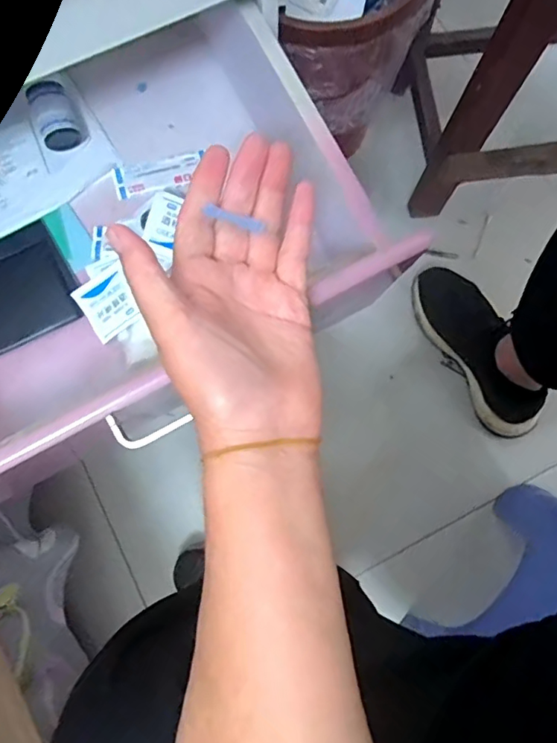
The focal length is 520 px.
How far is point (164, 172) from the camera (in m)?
0.446
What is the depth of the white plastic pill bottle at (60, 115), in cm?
42.5
